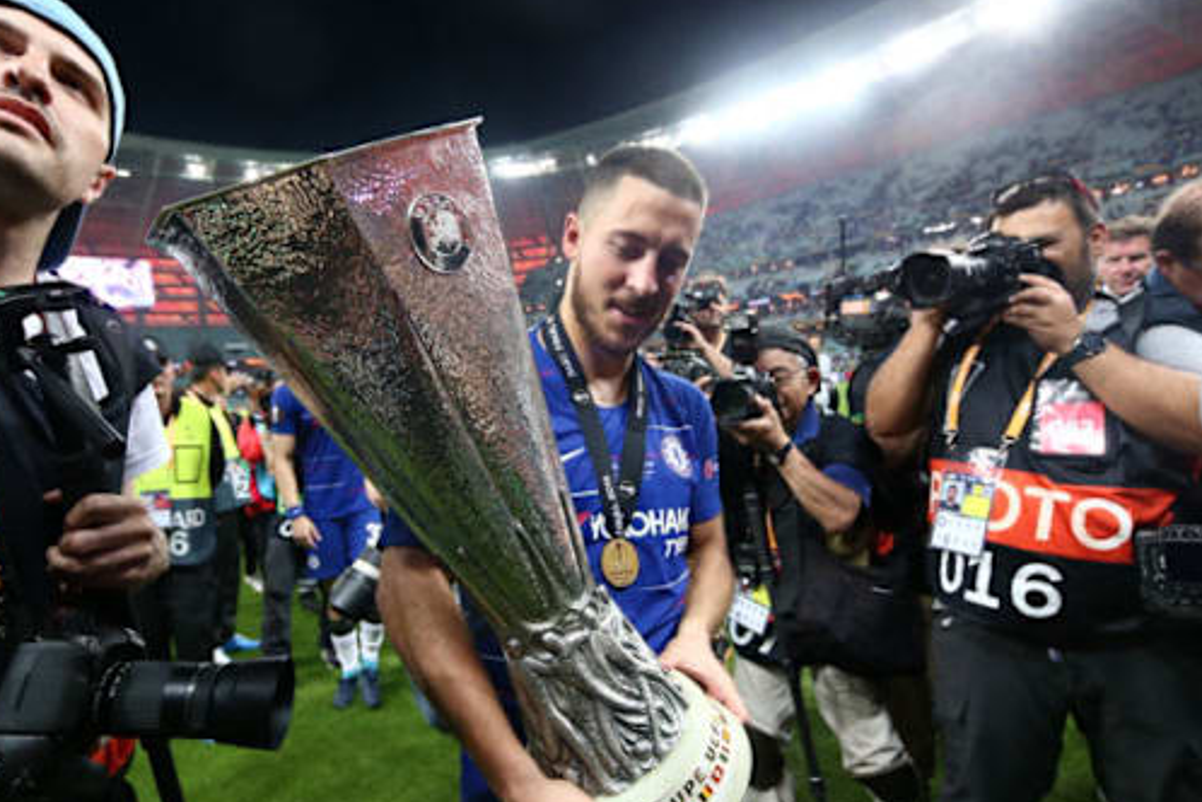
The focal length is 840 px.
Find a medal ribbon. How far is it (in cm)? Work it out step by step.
Location: (594, 433)
Edges: (556, 317), (623, 537)
Size in pixels = √((623 − 556)² + (537 − 317)²) = 230 px
Physical size ≈ 27.8 cm
Distance from the camera = focal length × physical size / size in pixels = 840 × 27.8 / 230 = 101.5 cm
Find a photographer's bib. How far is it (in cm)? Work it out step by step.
Location: (1039, 498)
Edges: (993, 327), (1077, 641)
Size in pixels = √((1077 − 993)² + (641 − 327)²) = 325 px
Physical size ≈ 51.7 cm
Distance from the camera = focal length × physical size / size in pixels = 840 × 51.7 / 325 = 133.6 cm
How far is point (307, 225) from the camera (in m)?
0.576
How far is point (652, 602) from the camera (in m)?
1.038
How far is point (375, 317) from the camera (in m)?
0.602
